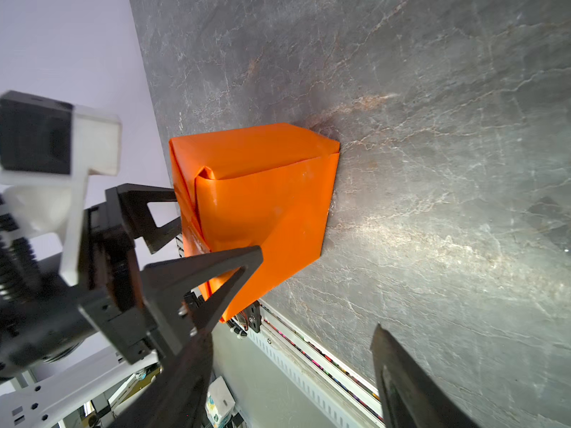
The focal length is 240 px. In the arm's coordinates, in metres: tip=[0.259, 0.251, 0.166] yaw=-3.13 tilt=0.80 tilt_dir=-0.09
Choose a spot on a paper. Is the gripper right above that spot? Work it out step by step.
Paper: pixel (261, 193)
Where the gripper would land: (426, 217)
Gap right in the picture ≈ -0.089 m
Gap up in the picture ≈ 0.022 m
Picture right, in the arm's axes = (cos(yaw), sin(yaw)) = (cos(-3.13), sin(-3.13)) = (-1.000, -0.012)
Picture up, in the arm's axes = (-sin(yaw), cos(yaw)) = (0.012, -1.000)
Move = gap right × picture right + gap up × picture up = -0.089 × (-1.000, -0.012) + 0.022 × (0.012, -1.000) = (0.089, -0.021) m
Goal = tip + move = (0.259, 0.251) + (0.089, -0.021) = (0.348, 0.230) m
Distance to move = √(0.089² + (-0.021)²) = 0.091 m
Lined up (within 0.02 m)? 0.091 ≥ 0.02, so no
